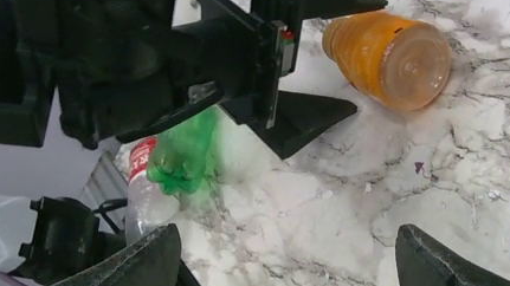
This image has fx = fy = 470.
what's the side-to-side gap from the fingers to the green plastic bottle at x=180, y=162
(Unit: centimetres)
left: 12.4
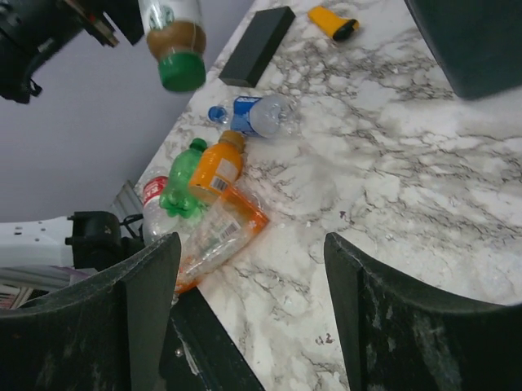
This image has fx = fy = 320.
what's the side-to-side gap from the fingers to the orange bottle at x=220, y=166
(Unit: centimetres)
left: 5.7
